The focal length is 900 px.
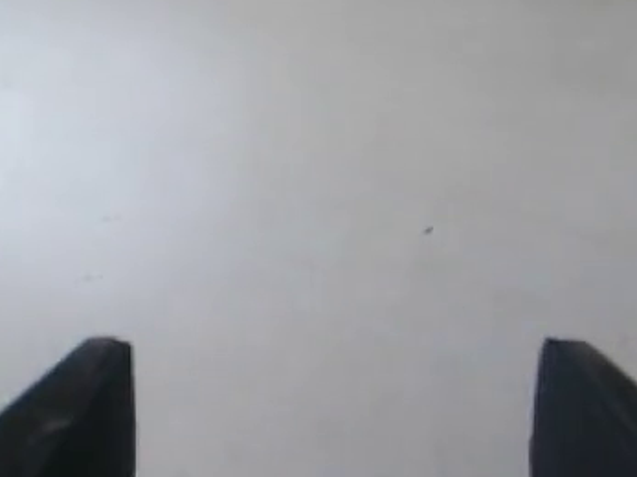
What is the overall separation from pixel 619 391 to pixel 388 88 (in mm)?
175

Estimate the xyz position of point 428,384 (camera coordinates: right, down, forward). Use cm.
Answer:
(2.9, 3.9, 24.5)

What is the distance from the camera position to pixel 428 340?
0.25m

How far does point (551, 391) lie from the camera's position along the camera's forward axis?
4.42 inches

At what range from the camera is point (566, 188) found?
0.24 meters

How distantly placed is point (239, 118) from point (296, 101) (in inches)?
0.73

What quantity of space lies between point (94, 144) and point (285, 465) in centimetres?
11.7

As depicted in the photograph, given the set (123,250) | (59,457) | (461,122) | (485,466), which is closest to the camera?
(59,457)

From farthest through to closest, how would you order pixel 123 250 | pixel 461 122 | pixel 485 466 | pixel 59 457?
1. pixel 123 250
2. pixel 461 122
3. pixel 485 466
4. pixel 59 457

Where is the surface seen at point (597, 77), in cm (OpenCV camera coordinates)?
(7.8, -4.5, 24.8)

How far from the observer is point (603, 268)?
238 mm

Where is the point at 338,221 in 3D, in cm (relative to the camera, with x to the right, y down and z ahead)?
(0.6, -0.5, 26.1)

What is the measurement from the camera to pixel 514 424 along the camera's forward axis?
23.6 centimetres

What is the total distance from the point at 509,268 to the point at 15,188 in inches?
6.27

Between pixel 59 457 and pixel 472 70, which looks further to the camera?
pixel 472 70

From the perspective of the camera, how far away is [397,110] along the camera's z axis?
263 millimetres

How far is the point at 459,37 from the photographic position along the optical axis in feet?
0.86

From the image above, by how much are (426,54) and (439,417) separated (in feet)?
0.34

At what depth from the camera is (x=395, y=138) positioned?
262 mm

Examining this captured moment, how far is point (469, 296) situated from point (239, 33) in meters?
0.11

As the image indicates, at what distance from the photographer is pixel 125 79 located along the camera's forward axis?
0.29m

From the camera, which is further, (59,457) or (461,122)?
(461,122)

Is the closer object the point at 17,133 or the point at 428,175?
the point at 428,175
